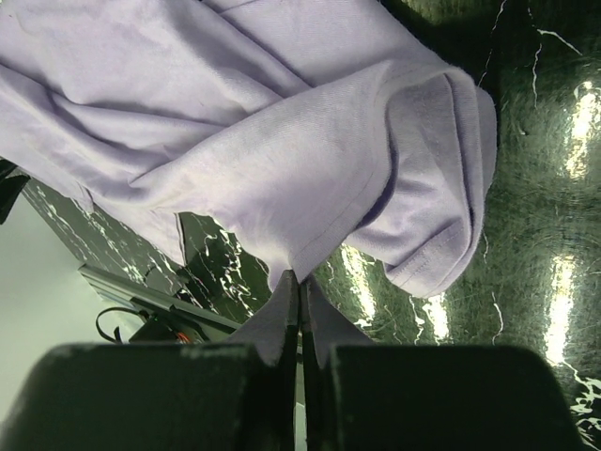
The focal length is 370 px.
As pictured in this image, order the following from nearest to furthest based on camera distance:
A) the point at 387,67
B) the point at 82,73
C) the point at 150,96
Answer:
the point at 387,67, the point at 150,96, the point at 82,73

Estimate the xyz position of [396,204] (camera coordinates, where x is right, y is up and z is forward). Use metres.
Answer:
(0.049, 0.013, 0.193)

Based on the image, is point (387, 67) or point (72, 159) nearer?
point (387, 67)

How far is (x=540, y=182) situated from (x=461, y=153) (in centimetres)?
3.9

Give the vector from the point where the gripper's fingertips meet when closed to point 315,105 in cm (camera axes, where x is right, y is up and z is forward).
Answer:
(0.7, 7.7, 2.1)

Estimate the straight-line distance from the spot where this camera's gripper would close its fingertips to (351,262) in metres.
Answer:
0.128

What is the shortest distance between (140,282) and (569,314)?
57.8 centimetres

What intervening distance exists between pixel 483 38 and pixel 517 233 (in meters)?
0.096

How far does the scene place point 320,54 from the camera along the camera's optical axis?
17.3 cm

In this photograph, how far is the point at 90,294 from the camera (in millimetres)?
829

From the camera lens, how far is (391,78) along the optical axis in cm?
14.5

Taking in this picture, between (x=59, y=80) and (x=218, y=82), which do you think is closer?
(x=218, y=82)

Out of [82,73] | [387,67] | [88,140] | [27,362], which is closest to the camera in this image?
[387,67]

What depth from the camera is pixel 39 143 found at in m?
0.373

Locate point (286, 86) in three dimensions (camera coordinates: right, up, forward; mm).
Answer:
(-9, 73, 189)

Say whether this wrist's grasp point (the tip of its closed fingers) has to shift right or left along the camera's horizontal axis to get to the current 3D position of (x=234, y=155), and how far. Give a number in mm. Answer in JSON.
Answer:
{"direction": "left", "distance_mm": 39}

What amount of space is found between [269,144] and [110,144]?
0.617 ft

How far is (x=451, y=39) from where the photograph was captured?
14.7 cm

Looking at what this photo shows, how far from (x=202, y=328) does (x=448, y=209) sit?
0.467 m

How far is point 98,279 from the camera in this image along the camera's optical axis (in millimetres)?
742

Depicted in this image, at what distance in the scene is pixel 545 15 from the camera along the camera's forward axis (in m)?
0.127

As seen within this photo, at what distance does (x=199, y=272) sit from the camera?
17.22 inches

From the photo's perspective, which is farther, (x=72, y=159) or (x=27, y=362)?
(x=27, y=362)

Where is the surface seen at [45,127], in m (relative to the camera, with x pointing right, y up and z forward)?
(-0.244, 0.096, 0.343)

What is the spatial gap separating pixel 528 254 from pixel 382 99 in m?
0.114

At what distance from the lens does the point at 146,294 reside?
617 millimetres

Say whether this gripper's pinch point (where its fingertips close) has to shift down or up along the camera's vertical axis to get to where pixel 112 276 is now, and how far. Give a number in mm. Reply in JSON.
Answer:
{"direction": "down", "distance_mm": 68}
